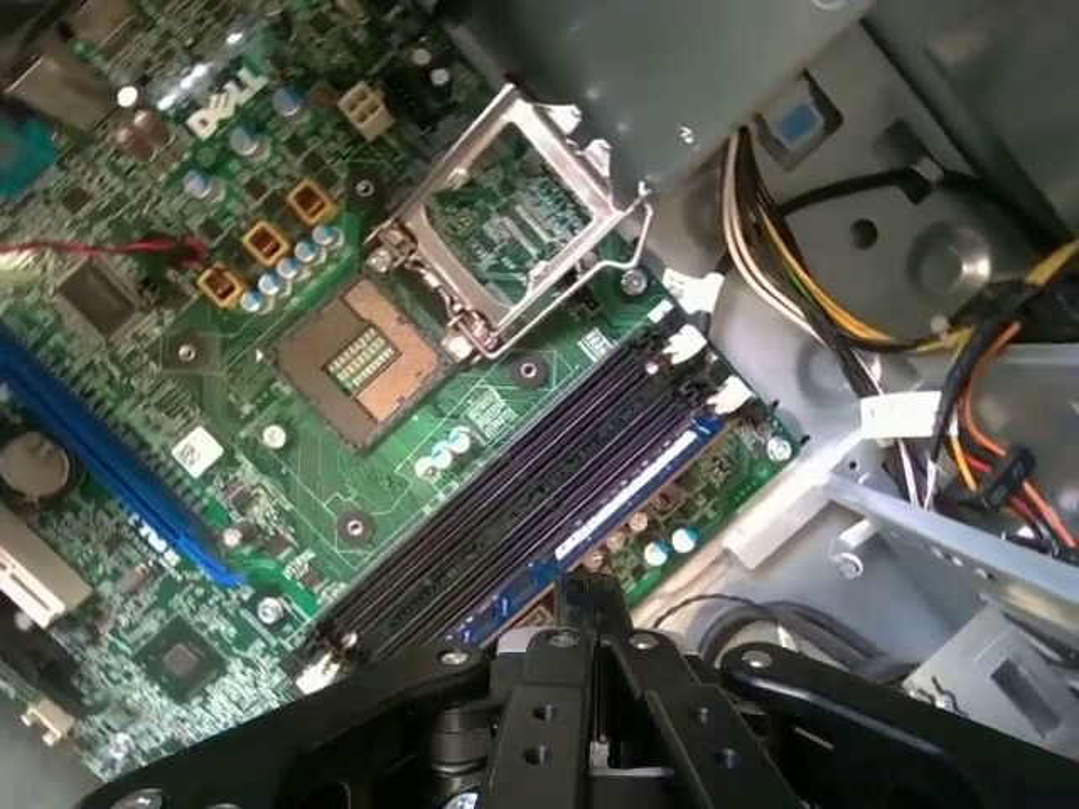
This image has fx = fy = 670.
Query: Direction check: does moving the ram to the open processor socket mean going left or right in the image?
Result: Left.
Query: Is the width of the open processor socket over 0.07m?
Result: No.
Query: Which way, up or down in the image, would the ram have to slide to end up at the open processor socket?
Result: Up.
